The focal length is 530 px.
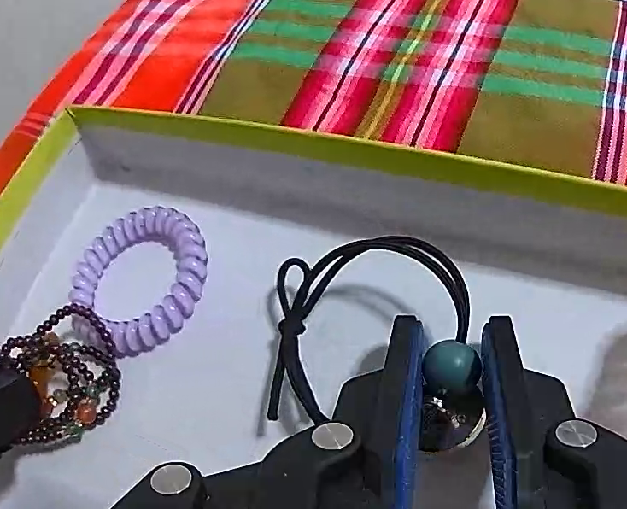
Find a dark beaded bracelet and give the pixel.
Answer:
(67, 382)

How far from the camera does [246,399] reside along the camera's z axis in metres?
0.141

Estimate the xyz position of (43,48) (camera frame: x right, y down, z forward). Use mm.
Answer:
(-435, -291, 688)

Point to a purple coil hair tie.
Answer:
[144,279]

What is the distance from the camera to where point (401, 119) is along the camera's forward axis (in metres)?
0.171

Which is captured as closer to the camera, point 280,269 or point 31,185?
point 280,269

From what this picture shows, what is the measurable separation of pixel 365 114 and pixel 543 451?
5.23 inches

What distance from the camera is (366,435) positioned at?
85 millimetres

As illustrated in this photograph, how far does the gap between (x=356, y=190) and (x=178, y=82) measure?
0.116 m

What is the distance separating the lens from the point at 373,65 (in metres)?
0.186

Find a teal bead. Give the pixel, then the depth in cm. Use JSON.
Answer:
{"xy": [452, 366], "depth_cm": 11.1}

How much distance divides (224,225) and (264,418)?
6.6cm

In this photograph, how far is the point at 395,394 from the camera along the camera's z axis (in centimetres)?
9.3

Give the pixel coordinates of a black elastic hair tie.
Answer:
(366, 279)

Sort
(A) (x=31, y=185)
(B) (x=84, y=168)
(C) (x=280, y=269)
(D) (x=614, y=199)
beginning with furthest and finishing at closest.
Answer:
1. (B) (x=84, y=168)
2. (A) (x=31, y=185)
3. (C) (x=280, y=269)
4. (D) (x=614, y=199)

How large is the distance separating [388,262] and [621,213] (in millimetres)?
66

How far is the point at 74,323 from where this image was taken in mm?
173

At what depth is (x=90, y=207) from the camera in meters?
0.200

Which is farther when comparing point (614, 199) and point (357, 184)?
point (357, 184)

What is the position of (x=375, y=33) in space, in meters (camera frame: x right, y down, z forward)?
(0.022, -0.087, 0.195)

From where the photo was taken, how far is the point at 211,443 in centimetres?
13.8
